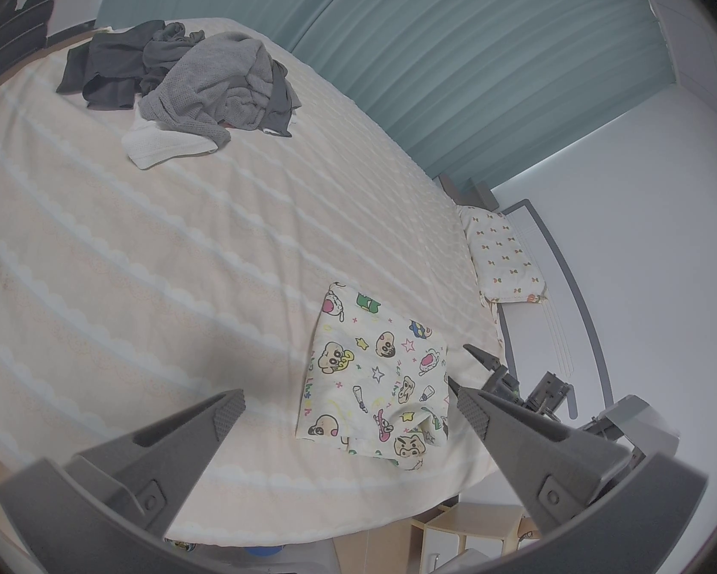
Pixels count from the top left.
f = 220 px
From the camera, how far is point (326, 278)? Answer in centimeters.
Around 35.8 centimeters.
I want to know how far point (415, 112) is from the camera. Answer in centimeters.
Around 113.9 centimeters.
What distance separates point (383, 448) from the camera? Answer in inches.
Around 11.0 inches.
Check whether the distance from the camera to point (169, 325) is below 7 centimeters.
No.
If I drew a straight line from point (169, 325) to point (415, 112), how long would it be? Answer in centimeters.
Around 158.3 centimeters.
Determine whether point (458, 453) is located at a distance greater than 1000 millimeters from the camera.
No.
